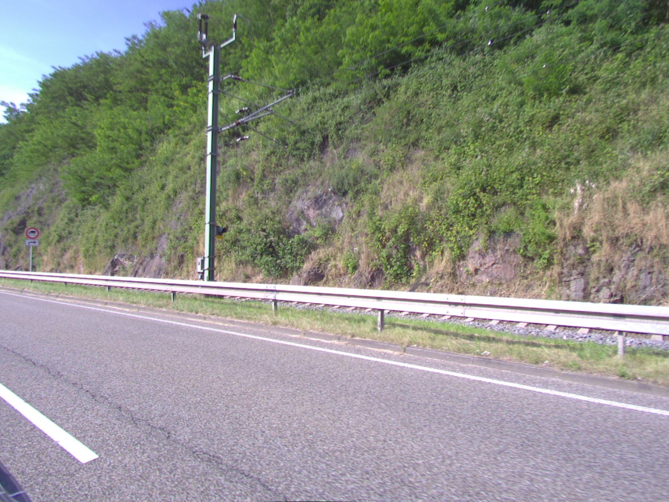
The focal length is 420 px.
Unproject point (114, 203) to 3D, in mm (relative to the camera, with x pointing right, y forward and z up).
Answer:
(-17810, 32902, 3687)

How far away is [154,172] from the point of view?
1275 inches

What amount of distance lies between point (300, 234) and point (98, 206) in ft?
78.0

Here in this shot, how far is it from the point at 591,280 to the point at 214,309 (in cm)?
1090

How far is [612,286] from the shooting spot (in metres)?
12.3

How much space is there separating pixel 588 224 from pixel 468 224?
12.3ft

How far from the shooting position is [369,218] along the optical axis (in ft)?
62.2

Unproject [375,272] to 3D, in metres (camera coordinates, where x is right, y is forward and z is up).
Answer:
(1.78, 18.39, -0.90)

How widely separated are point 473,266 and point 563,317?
33.5ft

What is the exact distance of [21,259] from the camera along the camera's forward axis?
137 ft

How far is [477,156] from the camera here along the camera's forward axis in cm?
1740

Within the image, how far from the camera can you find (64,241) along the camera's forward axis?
37112mm

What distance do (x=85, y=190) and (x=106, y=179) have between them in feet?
6.65

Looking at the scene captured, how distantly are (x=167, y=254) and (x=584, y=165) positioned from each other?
23.2m

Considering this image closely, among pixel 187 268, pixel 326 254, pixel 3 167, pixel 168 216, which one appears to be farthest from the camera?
pixel 3 167

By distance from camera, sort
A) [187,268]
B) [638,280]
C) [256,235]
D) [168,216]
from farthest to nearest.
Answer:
[168,216] → [187,268] → [256,235] → [638,280]

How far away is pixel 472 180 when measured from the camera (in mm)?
15862

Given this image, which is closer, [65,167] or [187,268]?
[187,268]

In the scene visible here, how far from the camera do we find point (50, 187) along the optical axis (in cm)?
4305

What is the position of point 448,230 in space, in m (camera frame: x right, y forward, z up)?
(4.36, 16.33, 0.77)

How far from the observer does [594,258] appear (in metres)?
12.7

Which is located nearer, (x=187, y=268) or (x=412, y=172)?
(x=412, y=172)

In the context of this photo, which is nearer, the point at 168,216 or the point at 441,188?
the point at 441,188
